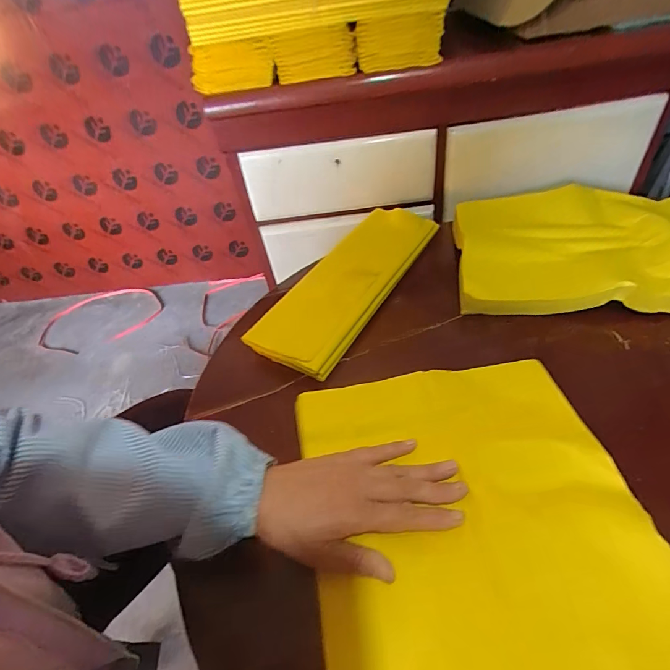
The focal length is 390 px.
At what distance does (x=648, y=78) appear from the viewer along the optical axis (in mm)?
567

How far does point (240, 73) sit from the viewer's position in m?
0.589

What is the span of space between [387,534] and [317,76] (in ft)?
2.031

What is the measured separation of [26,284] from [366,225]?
4.991 feet

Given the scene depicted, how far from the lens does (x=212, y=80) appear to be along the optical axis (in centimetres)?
63.6

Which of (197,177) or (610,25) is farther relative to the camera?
(197,177)

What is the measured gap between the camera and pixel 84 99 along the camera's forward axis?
1.045 m

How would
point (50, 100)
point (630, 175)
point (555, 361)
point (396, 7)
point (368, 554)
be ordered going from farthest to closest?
point (50, 100)
point (630, 175)
point (396, 7)
point (555, 361)
point (368, 554)

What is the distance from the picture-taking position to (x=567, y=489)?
327 millimetres

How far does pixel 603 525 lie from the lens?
303 millimetres

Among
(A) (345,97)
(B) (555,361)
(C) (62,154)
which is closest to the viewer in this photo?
(B) (555,361)

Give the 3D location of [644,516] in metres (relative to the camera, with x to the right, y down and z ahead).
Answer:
(0.240, 0.140, 0.301)

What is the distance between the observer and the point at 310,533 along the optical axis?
303 millimetres

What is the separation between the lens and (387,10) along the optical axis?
1.712 feet

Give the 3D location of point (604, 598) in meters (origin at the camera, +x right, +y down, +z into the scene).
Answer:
(0.190, 0.186, 0.274)

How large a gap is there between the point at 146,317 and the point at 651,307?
1.439 meters

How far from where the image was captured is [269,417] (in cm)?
47.1

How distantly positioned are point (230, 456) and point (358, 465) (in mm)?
114

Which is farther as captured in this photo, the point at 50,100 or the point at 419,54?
the point at 50,100

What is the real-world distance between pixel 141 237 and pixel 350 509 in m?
1.342

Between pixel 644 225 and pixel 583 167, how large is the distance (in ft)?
0.661

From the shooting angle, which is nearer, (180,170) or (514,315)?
(514,315)

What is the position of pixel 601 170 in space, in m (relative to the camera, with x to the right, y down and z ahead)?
(0.467, -0.288, 0.681)
